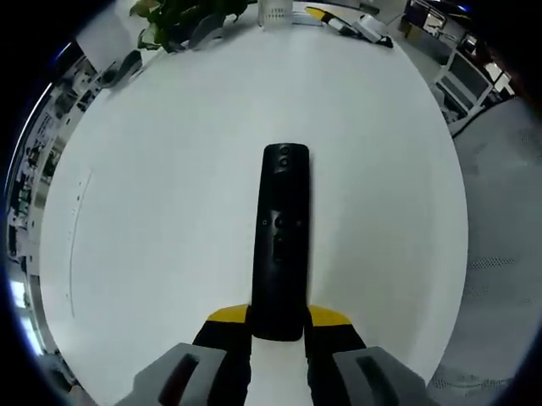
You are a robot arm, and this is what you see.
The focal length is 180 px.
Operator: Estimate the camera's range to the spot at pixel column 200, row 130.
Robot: 168mm
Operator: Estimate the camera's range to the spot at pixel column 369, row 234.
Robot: 137mm
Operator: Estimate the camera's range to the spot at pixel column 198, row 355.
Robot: 50mm
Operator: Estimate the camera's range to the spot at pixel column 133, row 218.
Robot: 148mm
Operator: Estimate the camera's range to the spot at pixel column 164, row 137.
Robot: 170mm
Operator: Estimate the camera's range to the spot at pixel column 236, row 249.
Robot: 138mm
